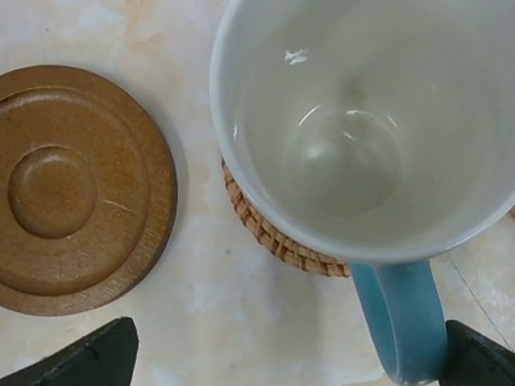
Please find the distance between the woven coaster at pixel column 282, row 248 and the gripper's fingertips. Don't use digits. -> eight centimetres
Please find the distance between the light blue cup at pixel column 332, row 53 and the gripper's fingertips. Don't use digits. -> nine centimetres
